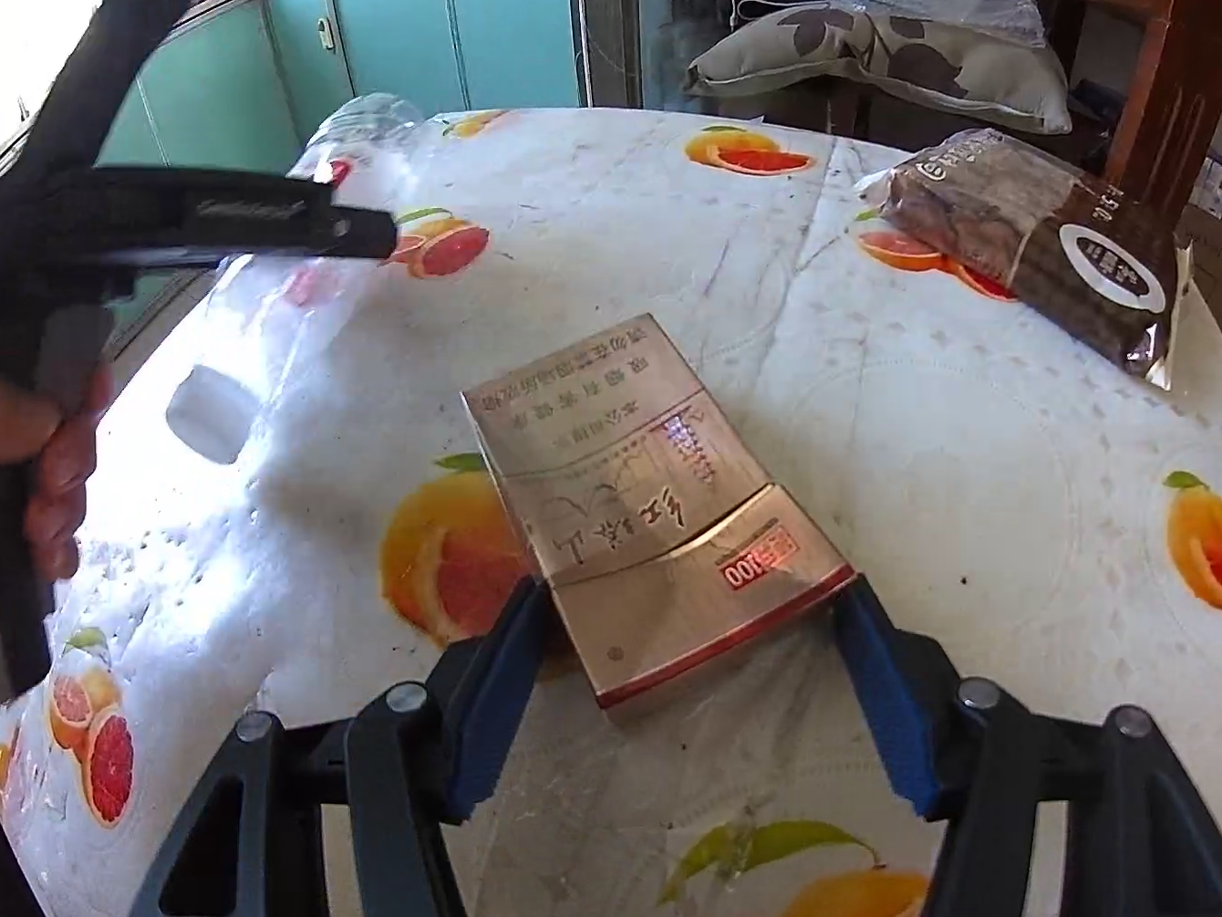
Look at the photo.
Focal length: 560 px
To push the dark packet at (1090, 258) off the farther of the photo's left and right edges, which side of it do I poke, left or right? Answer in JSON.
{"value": "right"}
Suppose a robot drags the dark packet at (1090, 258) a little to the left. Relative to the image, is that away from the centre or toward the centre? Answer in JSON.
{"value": "toward the centre"}
